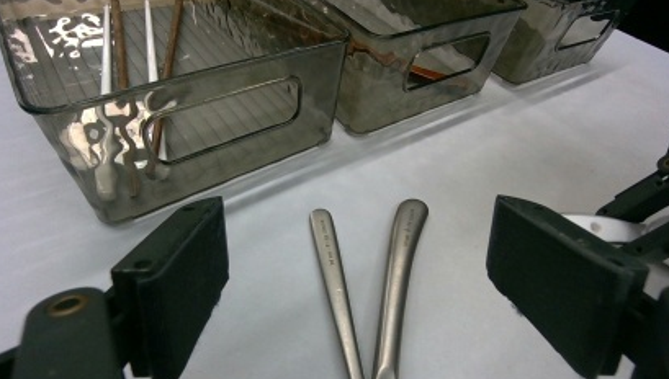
Estimate how far the spot at (283, 17) lies from the spot at (272, 18) in the physical scene. -> 1.9 cm
Which is nearest the camera out of the spot at (380, 335) and the spot at (350, 100)? -> the spot at (380, 335)
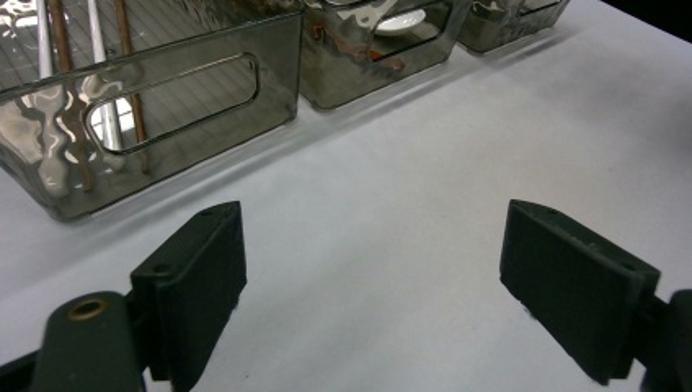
Estimate how far the spot at (465, 296) lies from the spot at (421, 157) in the physical scene. -> 9.8 cm
Which is nearest the camera out of the spot at (374, 151) and the spot at (263, 314)? -> the spot at (263, 314)
